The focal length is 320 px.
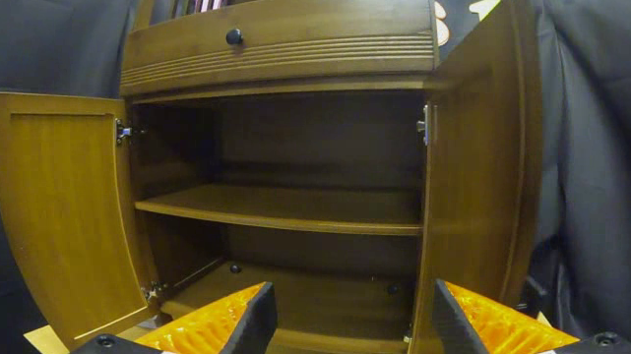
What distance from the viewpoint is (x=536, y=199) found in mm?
115

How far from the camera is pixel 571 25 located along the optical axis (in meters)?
0.771

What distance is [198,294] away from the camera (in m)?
0.717

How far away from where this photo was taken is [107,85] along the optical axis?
41.12 inches

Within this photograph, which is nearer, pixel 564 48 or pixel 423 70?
pixel 423 70

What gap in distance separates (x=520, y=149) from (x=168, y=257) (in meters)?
0.781

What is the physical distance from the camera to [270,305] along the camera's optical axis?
5.77 inches

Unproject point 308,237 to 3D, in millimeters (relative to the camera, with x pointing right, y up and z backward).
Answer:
(-22, -199, -897)

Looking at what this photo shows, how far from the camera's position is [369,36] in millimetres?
384

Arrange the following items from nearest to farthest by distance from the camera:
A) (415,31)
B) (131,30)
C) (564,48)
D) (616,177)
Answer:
(415,31) < (131,30) < (616,177) < (564,48)

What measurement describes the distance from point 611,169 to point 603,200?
119 mm

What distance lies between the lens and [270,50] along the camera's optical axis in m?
0.422

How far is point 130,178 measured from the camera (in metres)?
0.580

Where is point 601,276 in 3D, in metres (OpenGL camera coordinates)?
(0.903, -0.403, -0.648)

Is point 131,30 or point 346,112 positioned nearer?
point 131,30

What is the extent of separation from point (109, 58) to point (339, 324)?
137.4 centimetres

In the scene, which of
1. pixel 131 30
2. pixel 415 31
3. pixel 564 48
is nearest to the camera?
pixel 415 31

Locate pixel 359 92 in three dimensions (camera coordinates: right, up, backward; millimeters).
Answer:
(66, 145, -457)

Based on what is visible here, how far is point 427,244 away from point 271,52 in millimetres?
371

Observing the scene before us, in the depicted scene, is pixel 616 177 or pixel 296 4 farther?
pixel 616 177

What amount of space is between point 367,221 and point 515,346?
40.7cm

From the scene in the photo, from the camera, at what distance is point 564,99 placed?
0.888m

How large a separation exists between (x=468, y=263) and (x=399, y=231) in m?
0.245
